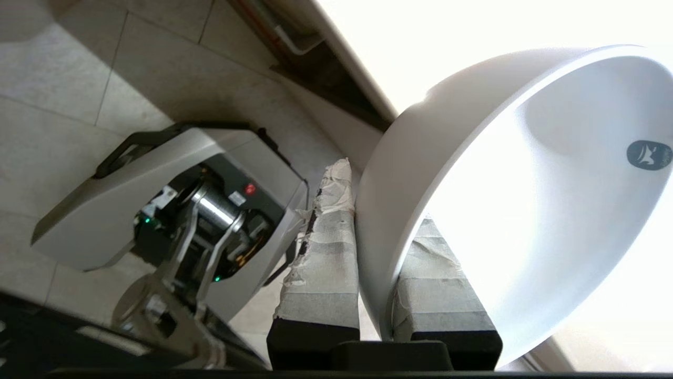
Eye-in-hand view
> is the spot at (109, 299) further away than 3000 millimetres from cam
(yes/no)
No.
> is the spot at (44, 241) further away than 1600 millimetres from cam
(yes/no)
No.
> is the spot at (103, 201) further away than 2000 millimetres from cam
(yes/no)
No.
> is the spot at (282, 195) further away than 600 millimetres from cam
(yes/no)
Yes.
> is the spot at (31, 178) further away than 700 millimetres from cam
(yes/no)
Yes.
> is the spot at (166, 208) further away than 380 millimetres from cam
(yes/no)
Yes.
